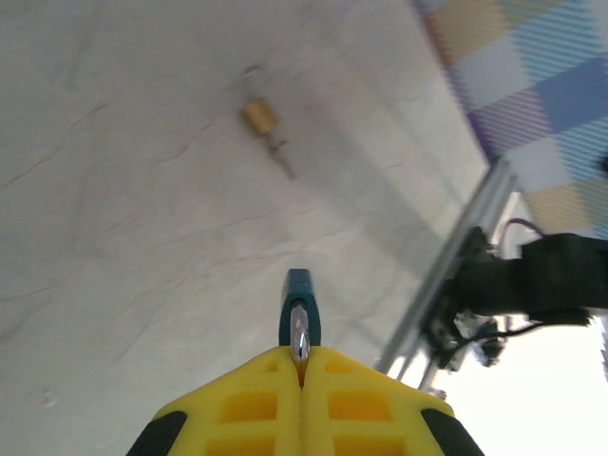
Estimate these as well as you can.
**Question:** Does point (212,14) or point (136,275) sit farther from the camera?
**Answer:** Point (212,14)

**Question:** camera to point (292,227) distance pls
(in centimetres)
**Answer:** Approximately 29.8cm

**Question:** How far away from the viewer does point (496,113) sit (centimetres)?
**Answer:** Approximately 61.6cm

**Question:** In this image, which is closer: point (535,171) or point (441,316)?
**Answer:** Point (441,316)

